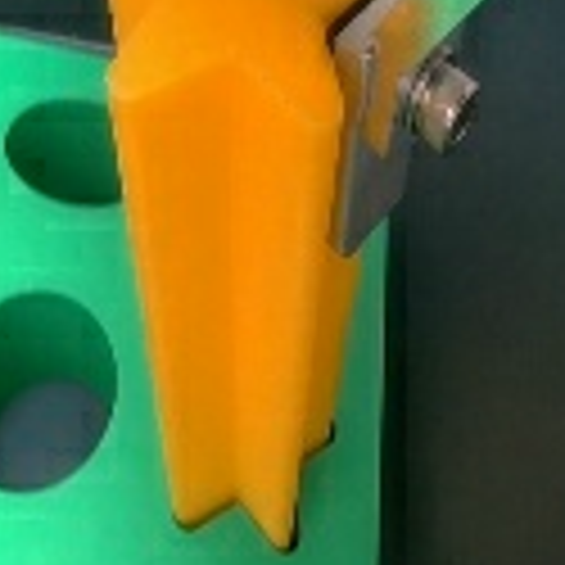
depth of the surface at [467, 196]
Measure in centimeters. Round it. It's roughly 29 cm from the lens.
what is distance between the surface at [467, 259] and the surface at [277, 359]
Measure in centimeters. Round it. My estimate is 15 cm.
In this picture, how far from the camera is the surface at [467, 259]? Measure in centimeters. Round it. The depth is 28 cm.
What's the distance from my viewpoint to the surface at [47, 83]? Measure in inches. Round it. The depth is 11 in.
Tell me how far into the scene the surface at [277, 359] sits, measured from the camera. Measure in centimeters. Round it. It's about 15 cm away.
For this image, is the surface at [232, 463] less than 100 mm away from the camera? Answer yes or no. No
